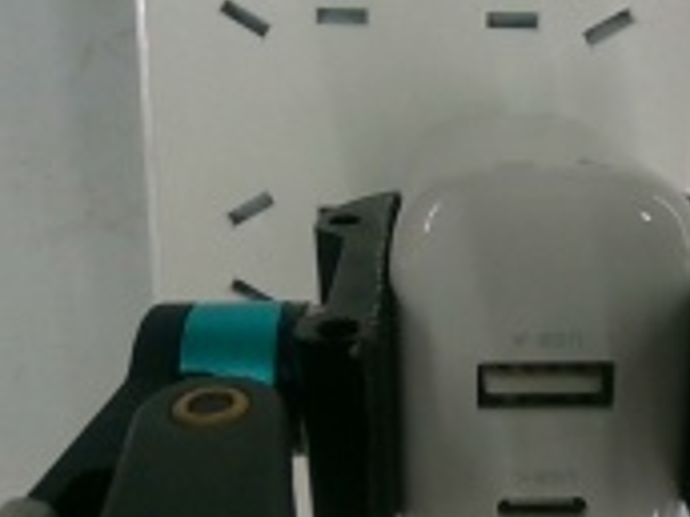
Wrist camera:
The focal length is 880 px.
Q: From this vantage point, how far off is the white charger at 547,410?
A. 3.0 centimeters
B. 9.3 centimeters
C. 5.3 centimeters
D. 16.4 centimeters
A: B
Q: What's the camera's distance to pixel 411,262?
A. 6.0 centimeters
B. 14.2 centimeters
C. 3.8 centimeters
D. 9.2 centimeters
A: D
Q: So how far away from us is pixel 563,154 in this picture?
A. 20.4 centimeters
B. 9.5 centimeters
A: B
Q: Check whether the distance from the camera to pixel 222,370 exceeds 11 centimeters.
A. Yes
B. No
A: B
